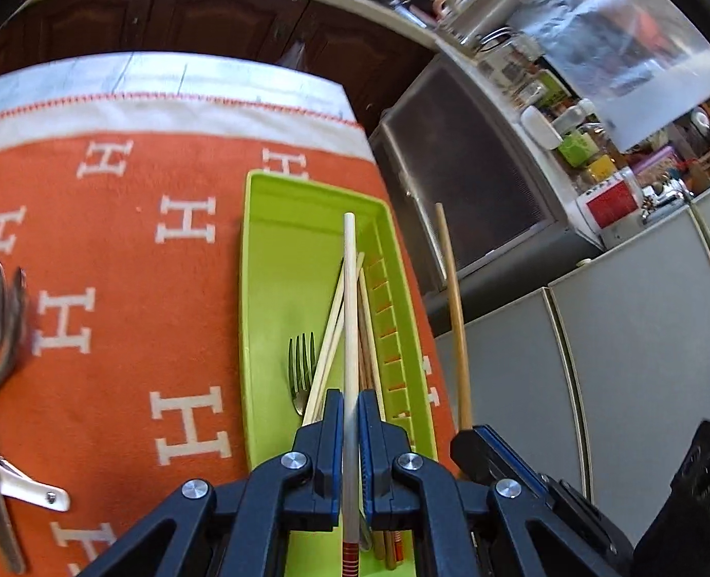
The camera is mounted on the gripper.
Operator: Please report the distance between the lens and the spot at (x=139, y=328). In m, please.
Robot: 0.164
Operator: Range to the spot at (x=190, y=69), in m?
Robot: 0.296
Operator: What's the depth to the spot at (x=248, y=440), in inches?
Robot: 5.4
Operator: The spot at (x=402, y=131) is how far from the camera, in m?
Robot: 0.809
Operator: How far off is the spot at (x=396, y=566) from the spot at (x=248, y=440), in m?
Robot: 0.154
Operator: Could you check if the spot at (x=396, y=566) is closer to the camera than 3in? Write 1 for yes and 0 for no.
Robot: 0
